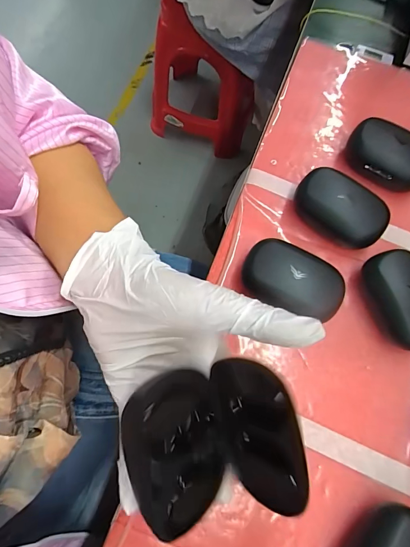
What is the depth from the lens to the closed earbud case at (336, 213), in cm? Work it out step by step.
Edge pixels: (300, 182), (381, 236)
Physical size across the line of sight ≈ 9.2 cm
Size in the image = sqrt((381 - 300)^2 + (236 - 182)^2) = 97 px
Focal length ≈ 330 px
Depth = focal length * physical size / size in the image = 330 * 9.2 / 97 = 31.3 cm
